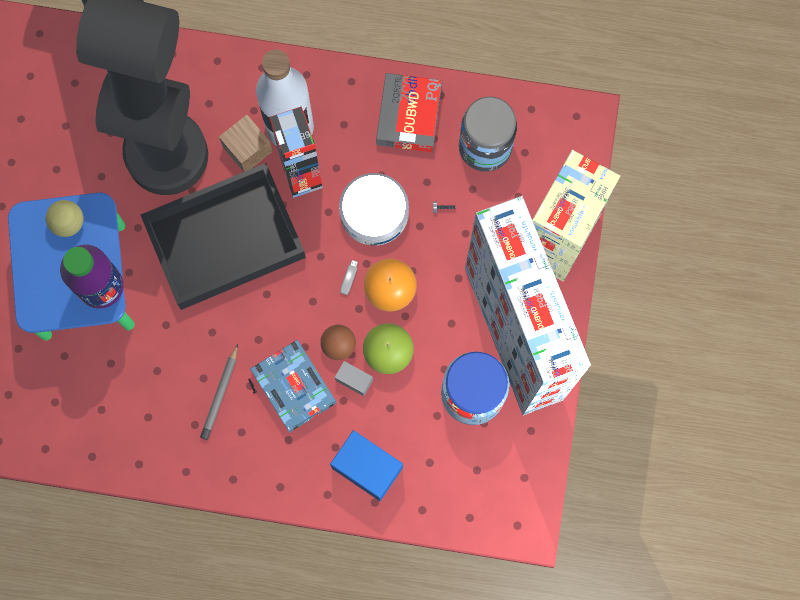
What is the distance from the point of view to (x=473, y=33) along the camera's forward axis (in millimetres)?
2847

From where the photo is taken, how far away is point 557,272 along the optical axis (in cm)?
186.5

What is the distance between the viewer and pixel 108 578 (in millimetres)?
2650

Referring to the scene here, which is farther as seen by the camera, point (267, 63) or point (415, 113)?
point (415, 113)

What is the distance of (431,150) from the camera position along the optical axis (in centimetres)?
191.6

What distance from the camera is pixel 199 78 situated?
194.3 centimetres

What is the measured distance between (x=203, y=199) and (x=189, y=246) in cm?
6.0

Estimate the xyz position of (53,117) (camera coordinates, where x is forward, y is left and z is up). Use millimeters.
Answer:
(1933, 434, 229)

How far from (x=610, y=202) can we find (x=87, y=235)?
1239mm

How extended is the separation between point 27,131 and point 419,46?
42.25 inches

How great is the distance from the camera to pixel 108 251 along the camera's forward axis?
1795mm

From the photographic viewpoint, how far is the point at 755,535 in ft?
8.748

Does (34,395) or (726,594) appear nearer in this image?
(34,395)

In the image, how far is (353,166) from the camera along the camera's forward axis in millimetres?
1921

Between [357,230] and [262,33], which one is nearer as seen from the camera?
[357,230]

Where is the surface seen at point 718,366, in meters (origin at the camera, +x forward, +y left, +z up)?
(2.725, -0.563, -0.117)

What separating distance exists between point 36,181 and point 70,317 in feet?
0.747

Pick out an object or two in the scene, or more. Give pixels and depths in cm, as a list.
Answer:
- ball (64,218): 175.9 cm
